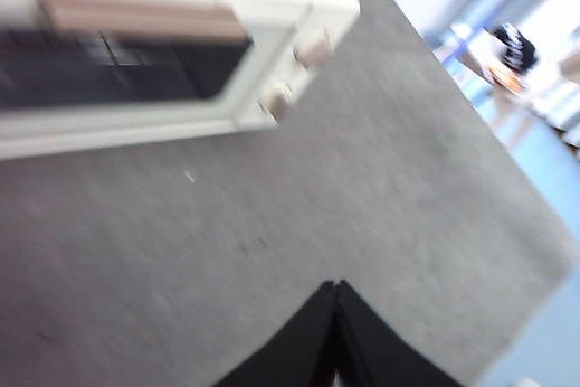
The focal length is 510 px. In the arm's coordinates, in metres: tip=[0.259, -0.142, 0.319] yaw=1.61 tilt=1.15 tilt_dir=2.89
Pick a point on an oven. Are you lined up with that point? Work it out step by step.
Oven: at (138, 27)
Where the gripper would land, going straight down: below the image
Gap right in the image ≈ -0.072 m
Gap up in the image ≈ 0.231 m
Image right, in the arm's axes = (cos(yaw), sin(yaw)) = (cos(1.61), sin(1.61)) = (-0.039, 0.999)
Image up, in the arm's axes = (-sin(yaw), cos(yaw)) = (-0.999, -0.039)
Move = gap right × image right + gap up × image up = -0.072 × (-0.039, 0.999) + 0.231 × (-0.999, -0.039) = (-0.228, -0.081) m
Target = tip + move = (0.259, -0.142) + (-0.228, -0.081) = (0.031, -0.223) m
Length of the move = √((-0.228)² + (-0.081)²) = 0.242 m
Lined up (within 0.02 m)? 0.242 ≥ 0.02, so no
